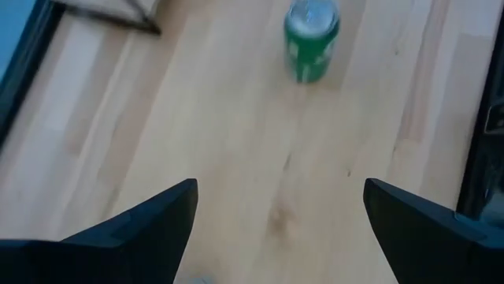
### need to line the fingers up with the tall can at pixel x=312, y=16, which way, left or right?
right

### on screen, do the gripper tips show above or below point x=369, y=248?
above

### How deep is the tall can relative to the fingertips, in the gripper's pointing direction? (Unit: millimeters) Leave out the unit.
215

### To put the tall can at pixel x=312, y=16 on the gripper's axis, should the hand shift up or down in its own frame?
up

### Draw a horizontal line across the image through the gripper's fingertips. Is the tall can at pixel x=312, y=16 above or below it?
above

